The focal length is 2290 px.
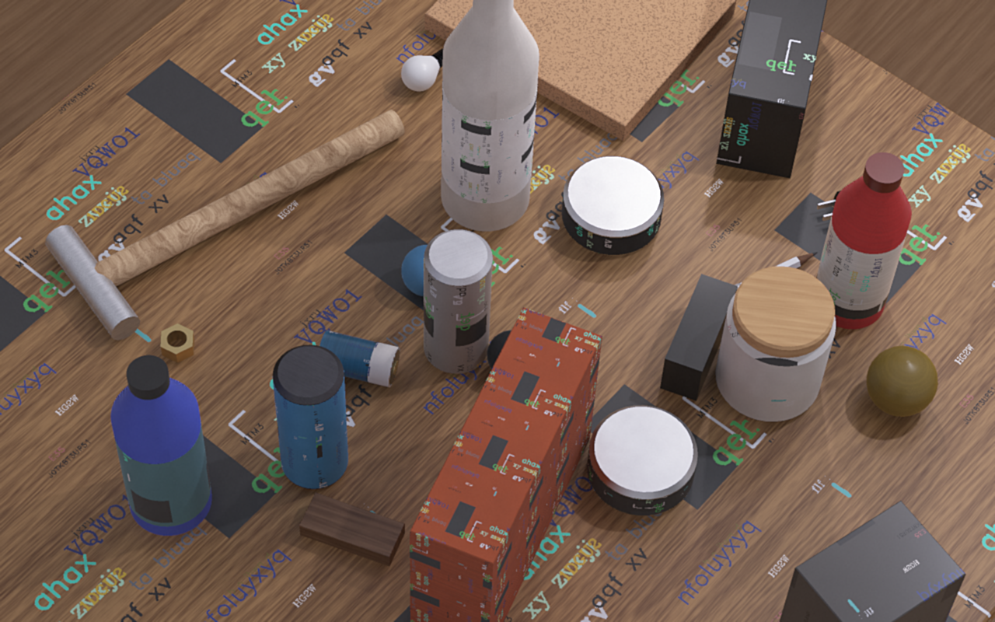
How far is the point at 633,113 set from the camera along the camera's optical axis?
6.535 ft

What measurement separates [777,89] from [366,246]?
1.209 feet

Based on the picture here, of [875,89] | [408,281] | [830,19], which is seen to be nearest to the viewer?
[408,281]

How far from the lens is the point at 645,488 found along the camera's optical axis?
176.9 cm

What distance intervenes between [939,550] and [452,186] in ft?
1.77

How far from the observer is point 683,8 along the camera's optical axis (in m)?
2.06

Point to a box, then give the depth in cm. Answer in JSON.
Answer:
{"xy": [771, 85], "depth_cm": 191.6}

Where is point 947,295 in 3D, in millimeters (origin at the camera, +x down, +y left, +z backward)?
(-13, -377, -1921)

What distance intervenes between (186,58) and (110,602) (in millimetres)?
537

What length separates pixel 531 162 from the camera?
1.91 meters

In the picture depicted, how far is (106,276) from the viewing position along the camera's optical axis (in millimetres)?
1880

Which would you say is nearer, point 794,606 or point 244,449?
point 794,606

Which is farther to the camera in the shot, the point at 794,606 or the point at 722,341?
the point at 722,341

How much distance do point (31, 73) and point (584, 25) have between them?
1378 millimetres

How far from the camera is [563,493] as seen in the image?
179.8cm

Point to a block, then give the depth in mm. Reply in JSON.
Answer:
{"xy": [352, 529], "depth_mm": 1763}

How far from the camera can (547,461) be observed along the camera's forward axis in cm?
167.0

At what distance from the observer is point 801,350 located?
1762 millimetres

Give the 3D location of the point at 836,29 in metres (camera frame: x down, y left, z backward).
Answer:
(-0.405, -0.488, -3.300)
